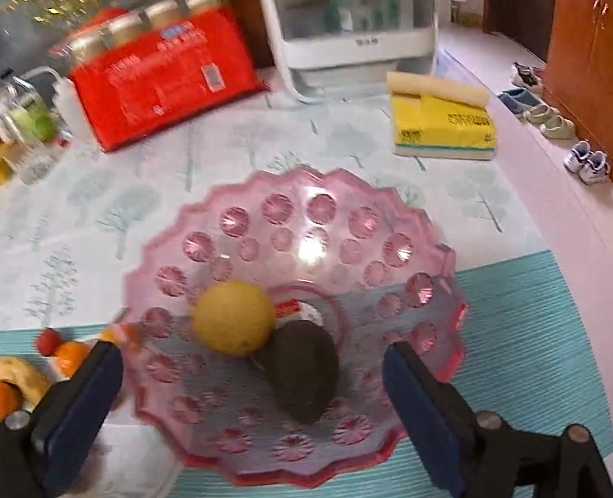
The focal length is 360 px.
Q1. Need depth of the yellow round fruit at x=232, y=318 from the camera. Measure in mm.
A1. around 254 mm

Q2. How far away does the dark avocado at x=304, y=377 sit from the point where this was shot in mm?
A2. around 237 mm

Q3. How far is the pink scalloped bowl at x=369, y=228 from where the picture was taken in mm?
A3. around 326 mm

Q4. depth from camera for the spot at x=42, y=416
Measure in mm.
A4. around 63 mm

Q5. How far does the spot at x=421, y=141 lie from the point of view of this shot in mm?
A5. around 416 mm

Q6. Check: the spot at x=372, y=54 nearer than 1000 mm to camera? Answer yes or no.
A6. yes

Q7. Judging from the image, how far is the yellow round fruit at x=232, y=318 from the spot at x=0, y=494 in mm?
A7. around 217 mm

